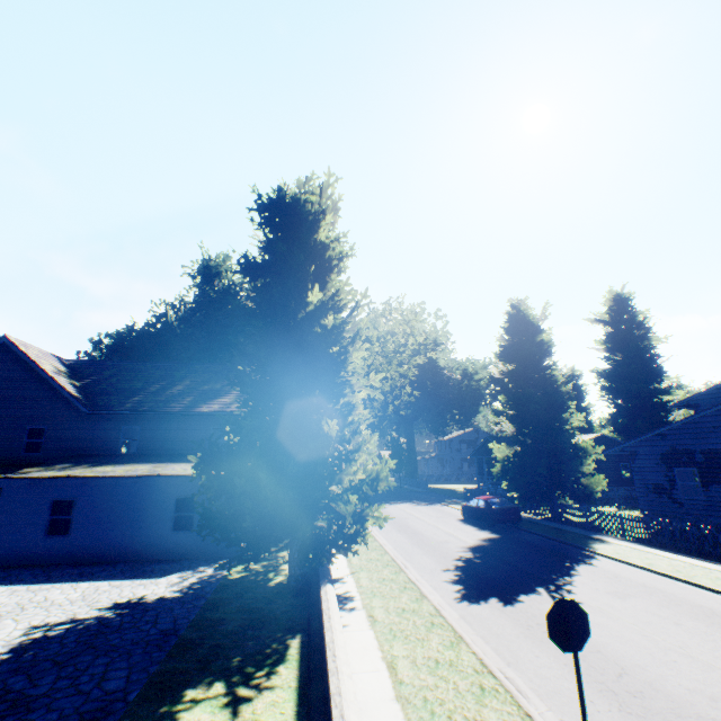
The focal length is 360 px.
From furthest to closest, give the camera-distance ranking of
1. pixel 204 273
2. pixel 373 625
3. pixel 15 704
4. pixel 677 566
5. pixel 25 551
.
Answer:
pixel 204 273
pixel 25 551
pixel 677 566
pixel 373 625
pixel 15 704

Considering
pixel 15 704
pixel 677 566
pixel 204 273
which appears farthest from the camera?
pixel 204 273

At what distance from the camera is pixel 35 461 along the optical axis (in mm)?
20141

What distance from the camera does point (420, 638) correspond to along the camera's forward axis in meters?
8.15

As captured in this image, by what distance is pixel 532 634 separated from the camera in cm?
849

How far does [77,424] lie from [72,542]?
8203 mm

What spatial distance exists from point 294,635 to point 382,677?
109 inches

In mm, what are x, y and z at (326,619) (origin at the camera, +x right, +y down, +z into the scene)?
(-719, 5407, 7539)

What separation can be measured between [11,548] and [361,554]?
47.3 feet

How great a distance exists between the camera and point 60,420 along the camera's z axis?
821 inches

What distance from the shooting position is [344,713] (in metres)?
4.63

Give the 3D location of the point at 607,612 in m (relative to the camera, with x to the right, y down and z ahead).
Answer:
(6.64, 6.76, 9.68)

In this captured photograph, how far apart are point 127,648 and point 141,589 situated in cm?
431

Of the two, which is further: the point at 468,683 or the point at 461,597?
the point at 461,597

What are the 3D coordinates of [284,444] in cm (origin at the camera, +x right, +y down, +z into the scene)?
(-276, 305, 1309)

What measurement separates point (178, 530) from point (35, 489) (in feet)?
20.4

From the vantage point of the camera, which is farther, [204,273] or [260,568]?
[204,273]

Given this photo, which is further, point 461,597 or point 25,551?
point 25,551

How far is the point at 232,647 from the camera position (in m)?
8.04

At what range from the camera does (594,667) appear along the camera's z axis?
7133mm

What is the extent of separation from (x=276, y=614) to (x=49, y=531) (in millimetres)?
12390

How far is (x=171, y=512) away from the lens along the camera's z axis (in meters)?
16.0

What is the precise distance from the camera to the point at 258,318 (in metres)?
12.9
